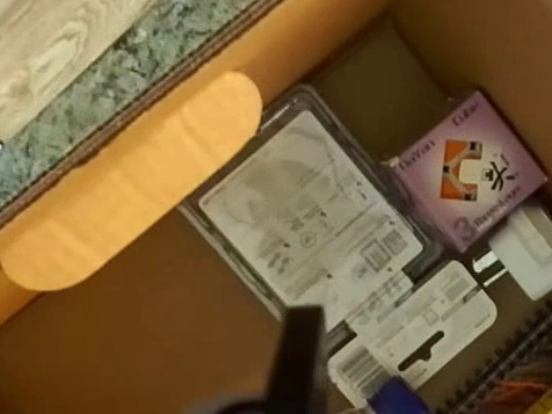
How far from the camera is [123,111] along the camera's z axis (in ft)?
0.802

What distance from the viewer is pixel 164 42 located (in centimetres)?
26.6

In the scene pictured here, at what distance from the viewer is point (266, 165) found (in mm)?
474

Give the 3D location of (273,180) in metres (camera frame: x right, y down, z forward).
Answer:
(0.000, -0.014, 0.474)

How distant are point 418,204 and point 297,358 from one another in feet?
1.058

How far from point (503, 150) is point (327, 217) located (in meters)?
0.104

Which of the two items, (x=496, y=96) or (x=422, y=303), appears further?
(x=422, y=303)

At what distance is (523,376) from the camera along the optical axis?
48.8 cm

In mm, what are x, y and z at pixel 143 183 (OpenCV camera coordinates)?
(-44, -7, 300)

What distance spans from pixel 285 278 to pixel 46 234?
0.661ft

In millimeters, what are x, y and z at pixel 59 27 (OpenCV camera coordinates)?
(-312, -264, 1341)

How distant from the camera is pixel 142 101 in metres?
0.244

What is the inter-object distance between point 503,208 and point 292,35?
176 mm

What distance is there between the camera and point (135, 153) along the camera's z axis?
292 millimetres

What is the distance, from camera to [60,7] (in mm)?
1340

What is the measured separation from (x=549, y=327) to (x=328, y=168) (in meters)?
0.163

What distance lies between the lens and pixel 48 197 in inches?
9.85

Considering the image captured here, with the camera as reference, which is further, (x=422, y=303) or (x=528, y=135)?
(x=422, y=303)

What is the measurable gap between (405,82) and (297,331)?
14.55 inches

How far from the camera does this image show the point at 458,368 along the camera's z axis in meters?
0.492
